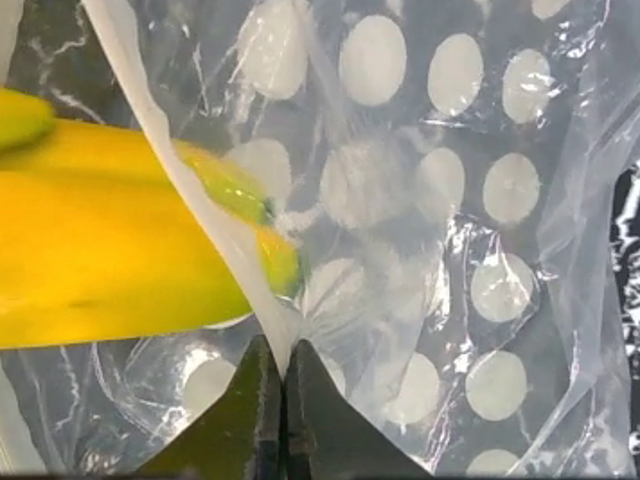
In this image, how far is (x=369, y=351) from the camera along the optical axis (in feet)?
1.021

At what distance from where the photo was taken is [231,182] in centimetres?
16.0

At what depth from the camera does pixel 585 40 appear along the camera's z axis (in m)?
0.314

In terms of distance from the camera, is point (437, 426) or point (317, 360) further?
point (437, 426)

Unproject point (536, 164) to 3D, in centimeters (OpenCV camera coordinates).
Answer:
(9.7, -3.4, 32.2)

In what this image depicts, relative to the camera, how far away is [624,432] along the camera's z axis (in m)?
0.366

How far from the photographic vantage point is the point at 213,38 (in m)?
0.290

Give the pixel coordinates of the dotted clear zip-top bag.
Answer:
(462, 92)

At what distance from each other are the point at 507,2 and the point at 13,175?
0.795 ft

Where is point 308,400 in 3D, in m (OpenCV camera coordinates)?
(-0.002, 0.024, 0.105)

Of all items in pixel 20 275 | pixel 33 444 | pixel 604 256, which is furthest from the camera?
pixel 604 256

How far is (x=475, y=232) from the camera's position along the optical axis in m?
0.320

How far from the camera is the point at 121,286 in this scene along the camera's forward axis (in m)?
0.124

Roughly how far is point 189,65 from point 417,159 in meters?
0.105

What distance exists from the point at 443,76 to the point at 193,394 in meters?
0.179

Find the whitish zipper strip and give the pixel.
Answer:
[133,80]

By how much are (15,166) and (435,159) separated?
0.671 feet

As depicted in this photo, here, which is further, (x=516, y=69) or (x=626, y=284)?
(x=626, y=284)

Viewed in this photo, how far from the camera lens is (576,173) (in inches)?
12.86
